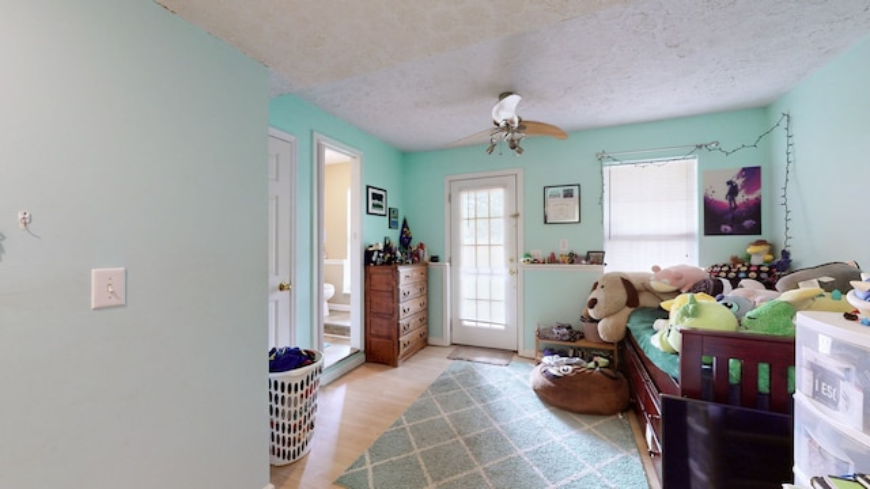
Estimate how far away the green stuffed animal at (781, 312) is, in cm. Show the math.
Opposite edges: (740, 330), (823, 291)
Real size ≈ 41.9 cm
Size in pixels = √((823 − 740)² + (330 − 291)²) = 92 px
Focal length ≈ 320 px
Depth = focal length × real size ÷ size in pixels = 320 × 41.9 ÷ 92 = 145.7 cm
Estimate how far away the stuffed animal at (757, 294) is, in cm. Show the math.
Opposite edges: (728, 293), (779, 294)
Real size ≈ 33.8 cm
Size in pixels = √((779 − 728)² + (294 − 293)²) = 51 px
Depth = focal length × real size ÷ size in pixels = 320 × 33.8 ÷ 51 = 212.1 cm
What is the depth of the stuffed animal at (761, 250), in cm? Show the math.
Opposite edges: (745, 251), (771, 251)
Real size ≈ 21.8 cm
Size in pixels = 771 − 745 = 26 px
Depth = focal length × real size ÷ size in pixels = 320 × 21.8 ÷ 26 = 268.3 cm
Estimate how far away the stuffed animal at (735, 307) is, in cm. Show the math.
Opposite edges: (719, 296), (742, 318)
Real size ≈ 18.6 cm
Size in pixels = √((742 − 719)² + (318 − 296)²) = 32 px
Depth = focal length × real size ÷ size in pixels = 320 × 18.6 ÷ 32 = 186.0 cm
